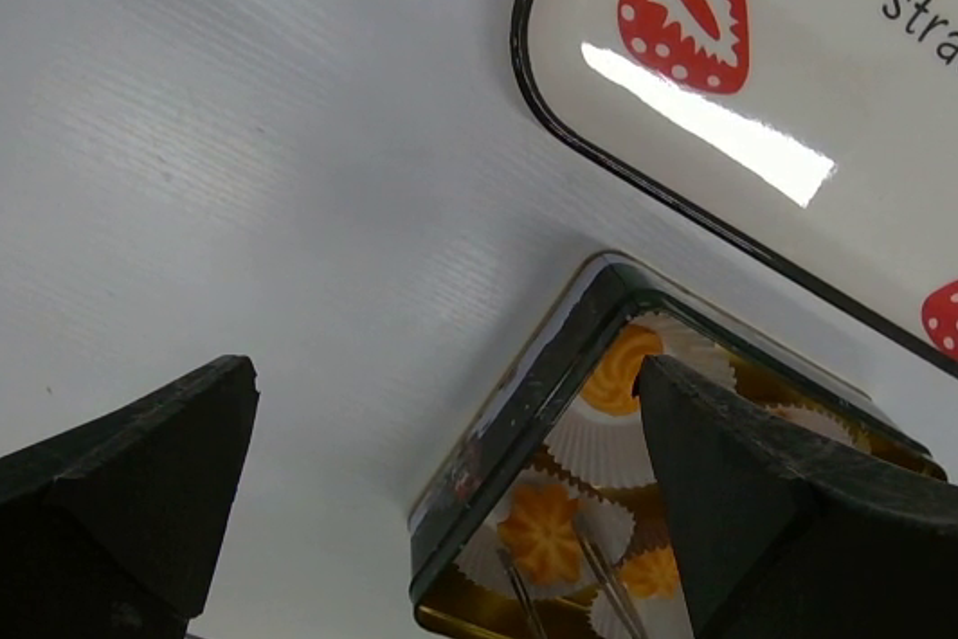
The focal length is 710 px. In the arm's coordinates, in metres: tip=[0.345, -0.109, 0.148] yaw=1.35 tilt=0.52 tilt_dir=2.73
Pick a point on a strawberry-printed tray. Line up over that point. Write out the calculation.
Strawberry-printed tray: pixel (789, 40)
Going straight down, the gripper lands at: (422, 206)
Offset right in the picture ≈ 0.138 m
Offset up in the picture ≈ 0.060 m
Picture right, in the arm's axes = (cos(yaw), sin(yaw)) = (cos(1.35), sin(1.35)) = (0.219, 0.976)
Picture up, in the arm's axes = (-sin(yaw), cos(yaw)) = (-0.976, 0.219)
Move = offset right × picture right + offset up × picture up = 0.138 × (0.219, 0.976) + 0.060 × (-0.976, 0.219) = (-0.028, 0.148) m
Goal = tip + move = (0.345, -0.109) + (-0.028, 0.148) = (0.317, 0.039) m
Length of the move = √((-0.028)² + 0.148²) = 0.151 m
Lined up already (within 0.02 m)? 0.151 ≥ 0.02, so no
